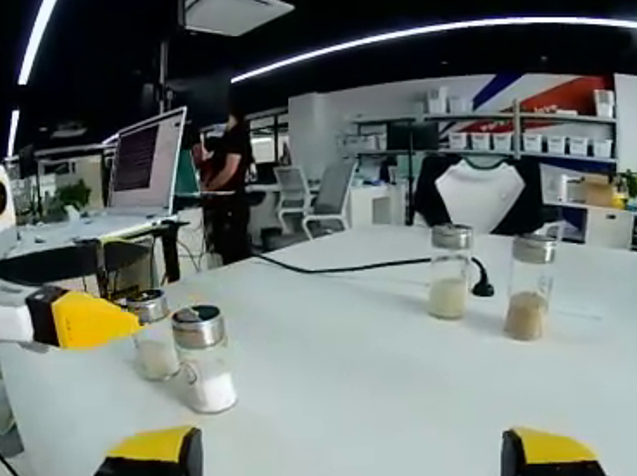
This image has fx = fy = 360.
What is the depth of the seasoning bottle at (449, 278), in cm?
47.2
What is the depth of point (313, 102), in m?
5.561
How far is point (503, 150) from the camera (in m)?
4.507
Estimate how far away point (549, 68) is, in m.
3.938
